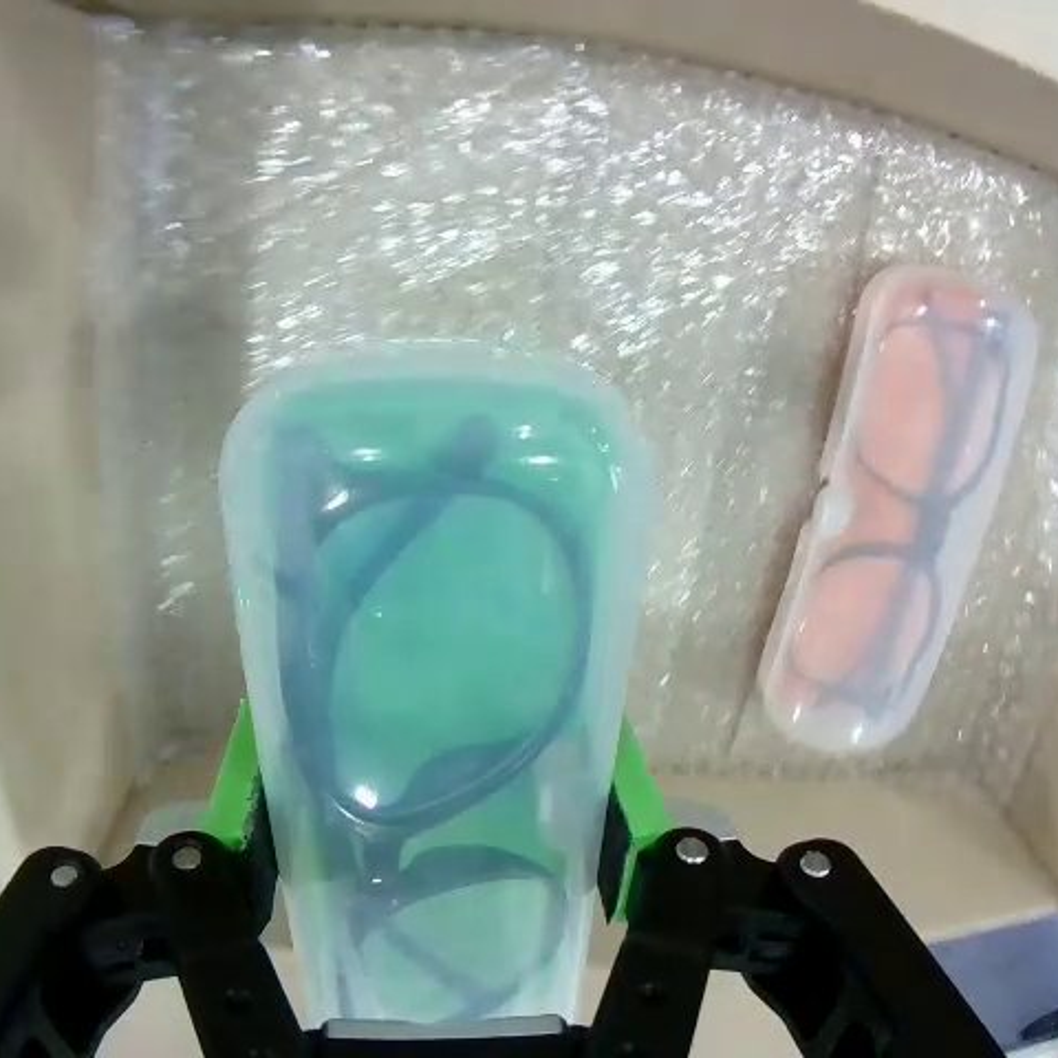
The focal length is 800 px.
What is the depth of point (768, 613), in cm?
26.0
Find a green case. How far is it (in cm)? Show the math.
Location: (422, 660)
Endpoints: (245, 684), (624, 684)
Apparent size = 624 − 245 = 379 px
Physical size ≈ 5.4 cm
Depth = focal length × physical size / apparent size = 800 × 5.4 / 379 = 11.4 cm
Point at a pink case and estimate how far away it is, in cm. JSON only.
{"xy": [895, 508], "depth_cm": 22.7}
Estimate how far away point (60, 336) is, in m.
0.179
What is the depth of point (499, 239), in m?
0.214
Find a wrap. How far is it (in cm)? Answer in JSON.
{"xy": [510, 223], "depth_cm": 21.2}
